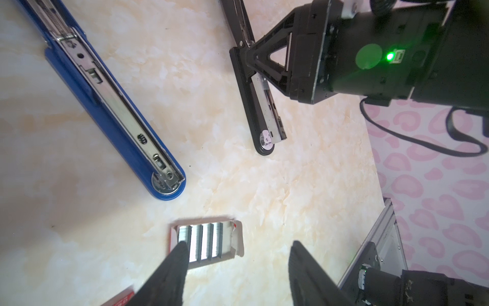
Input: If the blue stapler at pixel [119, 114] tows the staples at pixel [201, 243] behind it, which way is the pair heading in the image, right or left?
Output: left
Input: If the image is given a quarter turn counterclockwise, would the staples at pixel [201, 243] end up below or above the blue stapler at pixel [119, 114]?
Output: above
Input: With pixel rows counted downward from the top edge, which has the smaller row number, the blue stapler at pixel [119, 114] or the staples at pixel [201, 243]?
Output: the blue stapler
